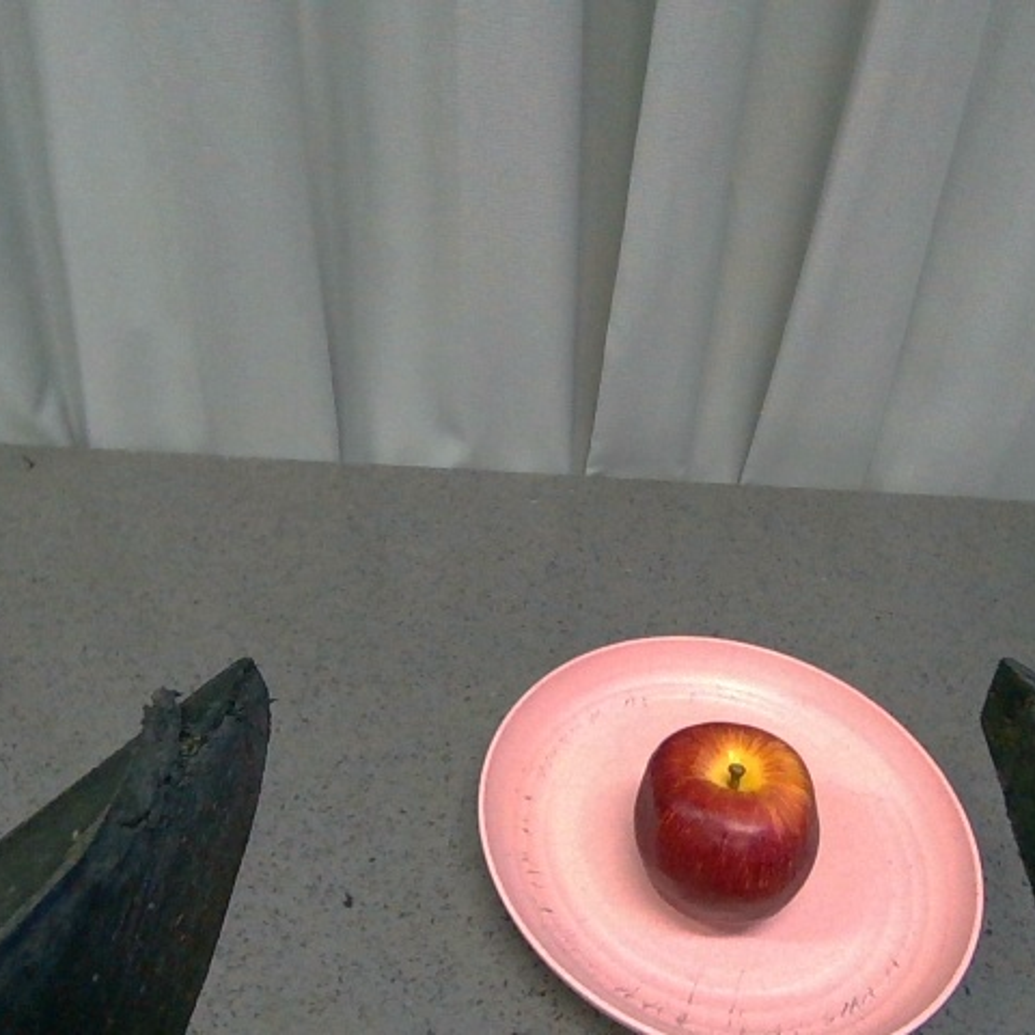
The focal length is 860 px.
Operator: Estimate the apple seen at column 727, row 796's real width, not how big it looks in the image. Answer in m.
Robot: ~0.07 metres
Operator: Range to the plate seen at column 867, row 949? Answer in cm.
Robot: ~37 centimetres
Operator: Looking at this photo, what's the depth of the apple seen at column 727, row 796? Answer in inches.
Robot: ~14 inches
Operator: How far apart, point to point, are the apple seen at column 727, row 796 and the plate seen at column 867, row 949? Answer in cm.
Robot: ~10 centimetres
